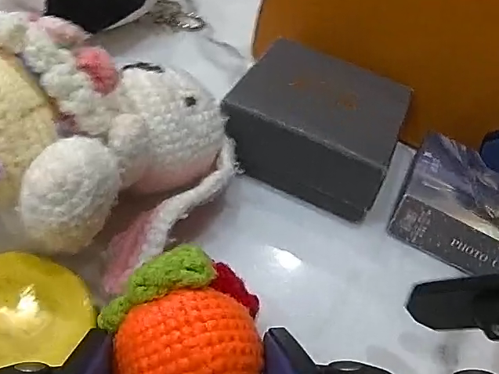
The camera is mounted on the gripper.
Q1. If you had to point to where the photo card box near 489,213 isn't, would you point right or left of centre?
A1. left

Q2. To set a cup down right next to the photo card box near 489,213, which side of the image should it go on, left or right?
A2. right

